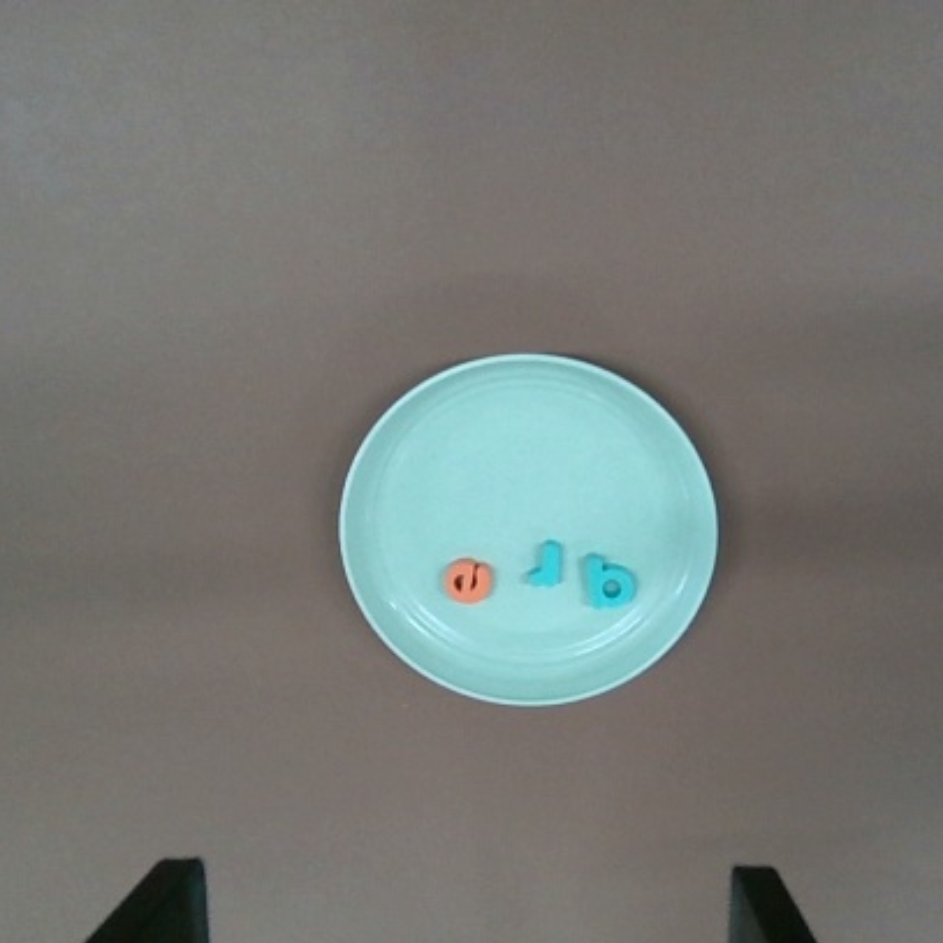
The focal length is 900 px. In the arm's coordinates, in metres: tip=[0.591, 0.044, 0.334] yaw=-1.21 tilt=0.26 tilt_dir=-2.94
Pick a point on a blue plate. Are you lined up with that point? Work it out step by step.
Blue plate: at (508, 464)
Going straight down, the gripper lands at: (534, 444)
Error right in the picture ≈ -0.014 m
Error up in the picture ≈ -0.011 m
Picture right, in the arm's axes = (cos(yaw), sin(yaw)) = (cos(-1.21), sin(-1.21)) = (0.353, -0.936)
Picture up, in the arm's axes = (-sin(yaw), cos(yaw)) = (0.936, 0.353)
Move = error right × picture right + error up × picture up = -0.014 × (0.353, -0.936) + (-0.011) × (0.936, 0.353) = (-0.015, 0.009) m
New position = tip + move = (0.591, 0.044) + (-0.015, 0.009) = (0.576, 0.053) m
Distance to move = √((-0.015)² + 0.009²) = 0.017 m
Lined up (within 0.02 m)? 0.017 < 0.02, so yes
